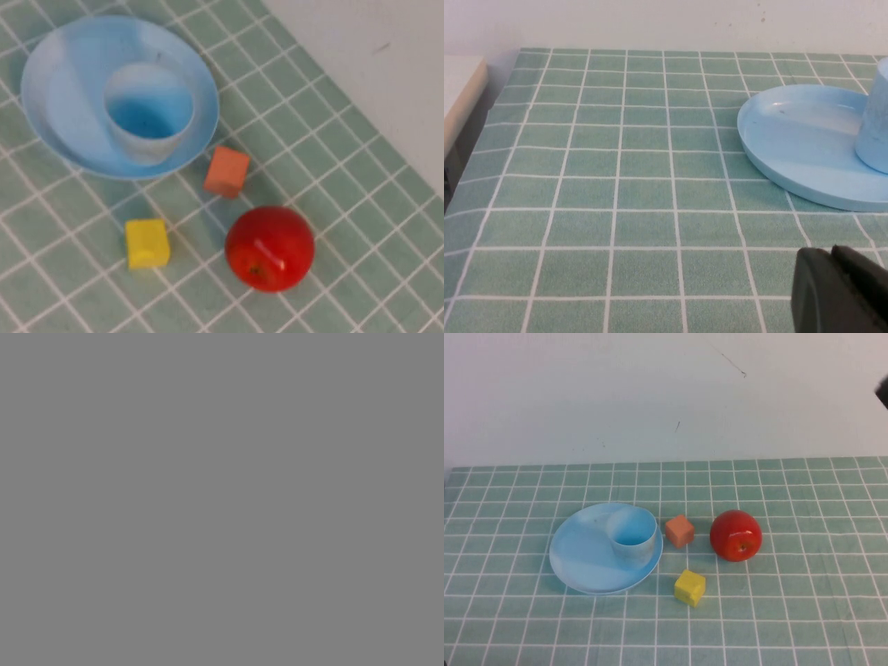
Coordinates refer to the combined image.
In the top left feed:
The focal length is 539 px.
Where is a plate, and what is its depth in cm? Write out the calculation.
Position in the image: (56, 80)
Opposite edges: (33, 50), (209, 143)
Size in the image = sqrt((209 - 33)^2 + (143 - 50)^2) = 199 px
Actual size: about 19.3 cm
Depth = focal length * actual size / size in the image = 539 * 19.3 / 199 = 52.3 cm
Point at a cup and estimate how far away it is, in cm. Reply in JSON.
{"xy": [149, 111], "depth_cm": 56.3}
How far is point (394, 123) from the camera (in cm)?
62.5
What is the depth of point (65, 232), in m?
0.498
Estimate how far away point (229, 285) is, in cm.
52.6
